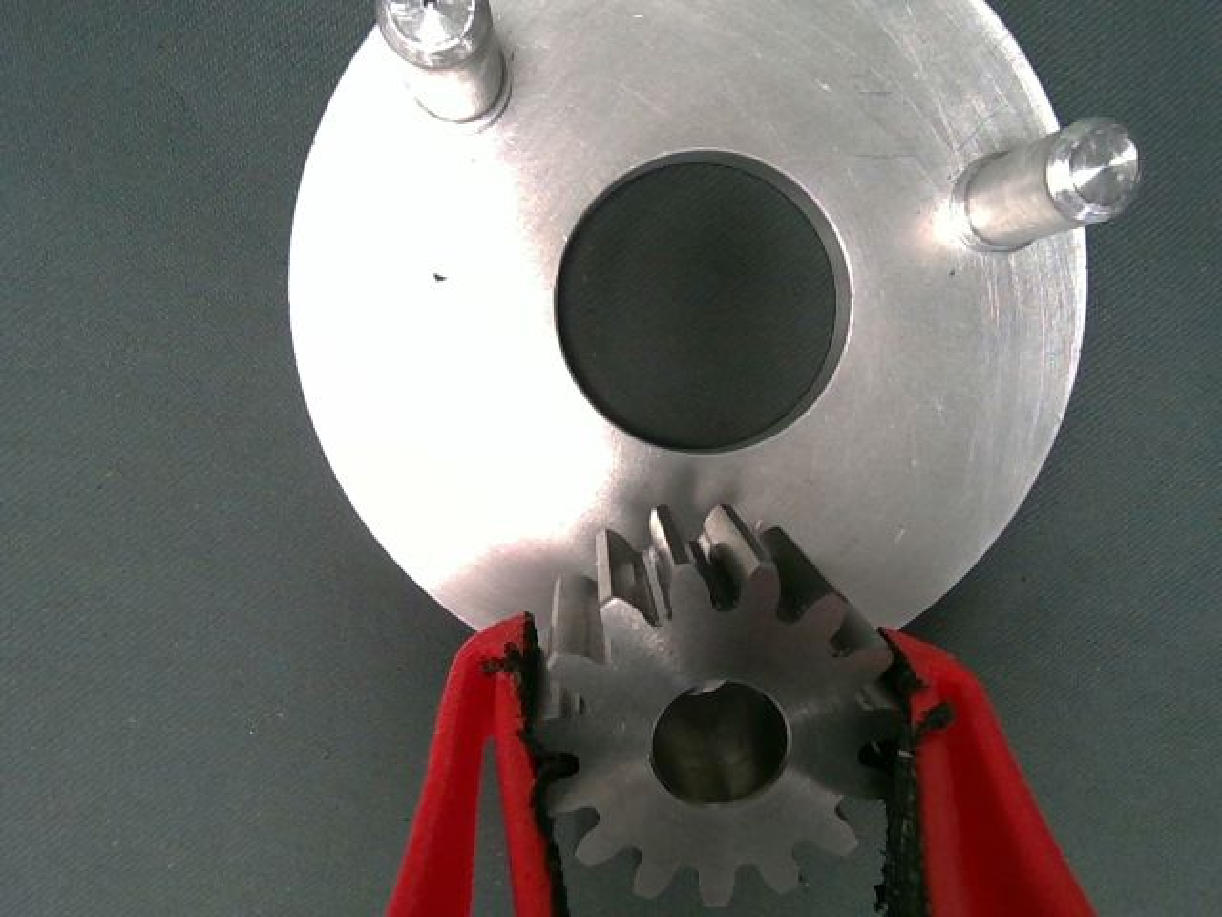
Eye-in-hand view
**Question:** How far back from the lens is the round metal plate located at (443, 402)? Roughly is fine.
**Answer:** 12 cm.

